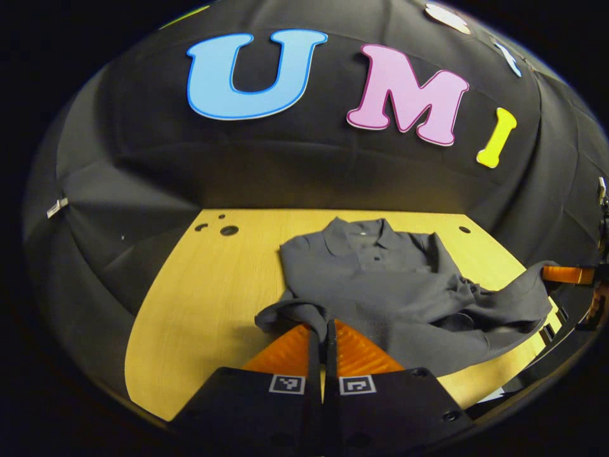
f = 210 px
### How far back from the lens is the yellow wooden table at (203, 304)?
Approx. 34 centimetres

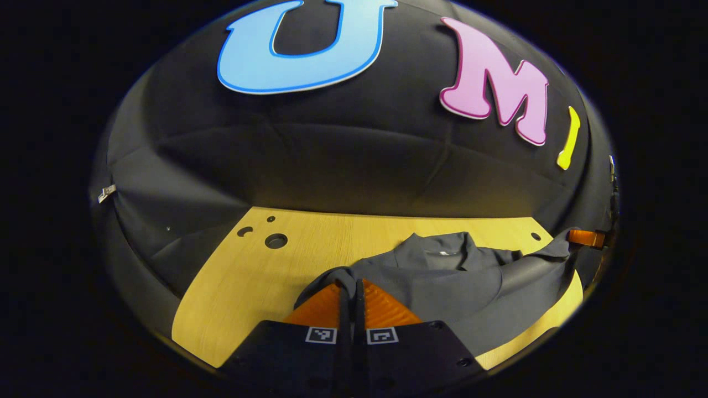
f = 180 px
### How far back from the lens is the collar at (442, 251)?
Approx. 36 centimetres

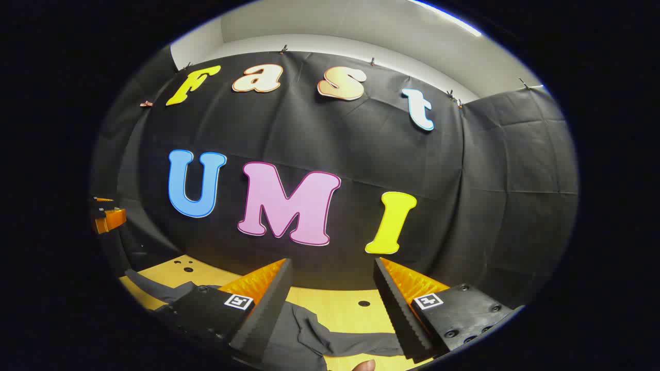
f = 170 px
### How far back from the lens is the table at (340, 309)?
Approx. 51 centimetres

